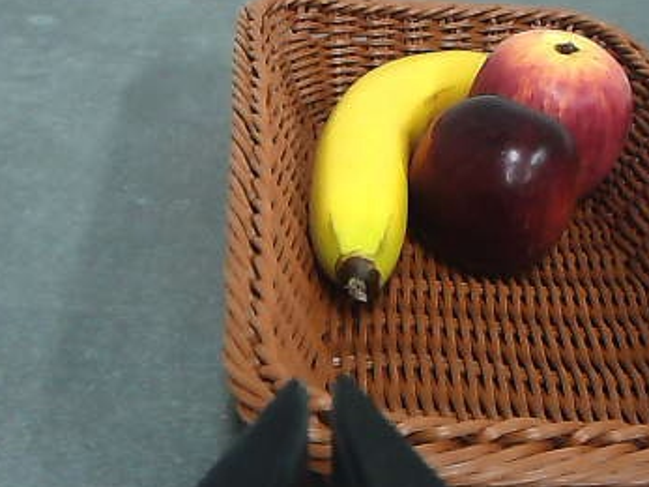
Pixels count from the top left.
depth at the surface at x=627, y=25 = 615 mm
the surface at x=32, y=72 range from camera = 458 mm
depth reading for the red-orange fruit seen at x=562, y=87 = 336 mm
the dark maroon fruit seen at x=494, y=180 to the red-orange fruit seen at x=562, y=87 straight line = 63 mm
